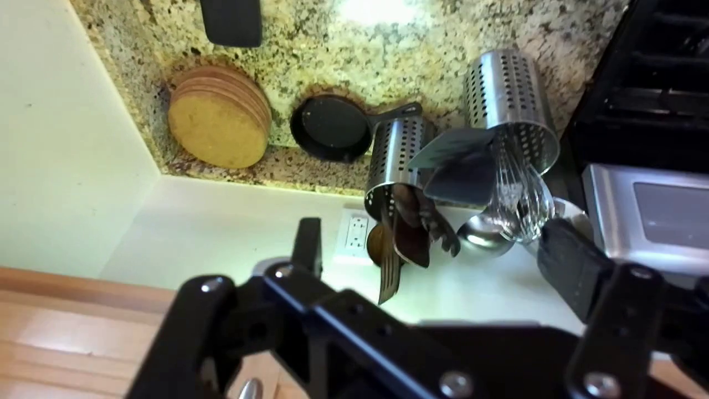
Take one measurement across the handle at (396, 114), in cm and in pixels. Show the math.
Physical span ≈ 9.8 cm
Opposite edges: (369, 122), (421, 107)
Span in the image = √((421 - 369)² + (122 - 107)²) = 54 px
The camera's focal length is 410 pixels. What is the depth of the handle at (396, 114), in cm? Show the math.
Depth = focal length · physical span / span in the image = 410 · 9.8 / 54 = 74.4 cm
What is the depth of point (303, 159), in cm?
83.7
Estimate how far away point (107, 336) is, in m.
0.283
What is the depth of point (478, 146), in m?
0.509
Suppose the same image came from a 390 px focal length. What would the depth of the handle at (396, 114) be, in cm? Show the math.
Depth = focal length · physical span / span in the image = 390 · 9.8 / 54 = 70.8 cm
